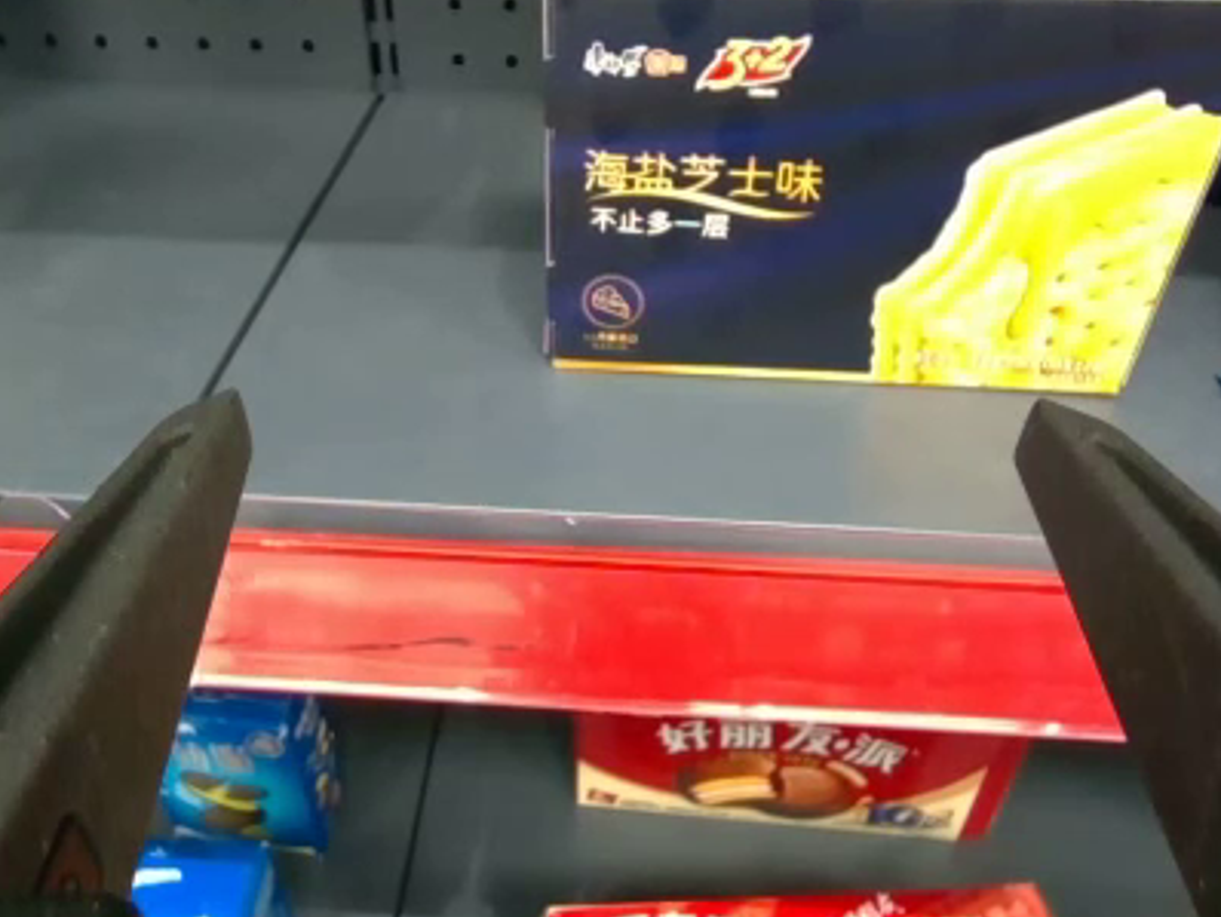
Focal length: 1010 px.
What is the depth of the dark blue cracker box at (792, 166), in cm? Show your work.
Physical span ≈ 15.8 cm
Edges: (550, 158), (1206, 182)
Span in pixels = √((1206 − 550)² + (182 − 158)²) = 656 px
Depth = focal length × physical span / span in pixels = 1010 × 15.8 / 656 = 24.3 cm
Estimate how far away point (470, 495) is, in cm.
24.9
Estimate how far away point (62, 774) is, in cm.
7.6
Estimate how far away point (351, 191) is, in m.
0.377
